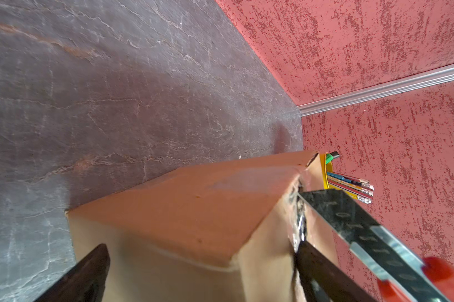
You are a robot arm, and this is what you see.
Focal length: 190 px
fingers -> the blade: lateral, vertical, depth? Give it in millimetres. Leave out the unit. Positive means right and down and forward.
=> (+83, -9, -6)
